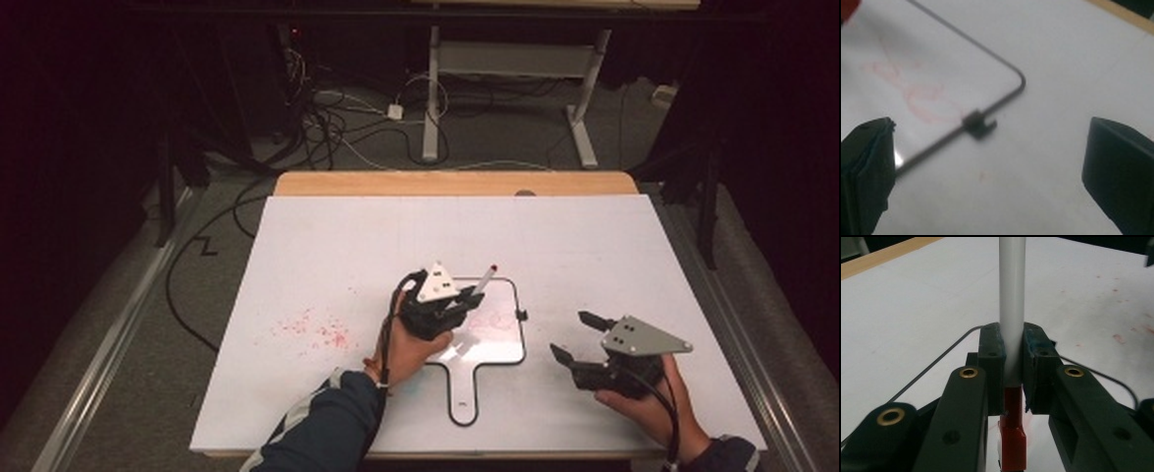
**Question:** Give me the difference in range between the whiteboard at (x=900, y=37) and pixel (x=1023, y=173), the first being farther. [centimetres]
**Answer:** 6.2 cm

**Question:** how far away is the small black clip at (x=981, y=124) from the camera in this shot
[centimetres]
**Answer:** 21.0 cm

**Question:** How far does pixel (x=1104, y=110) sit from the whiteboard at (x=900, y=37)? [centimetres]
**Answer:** 17.9 cm

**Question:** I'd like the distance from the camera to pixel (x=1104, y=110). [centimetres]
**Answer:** 26.1 cm

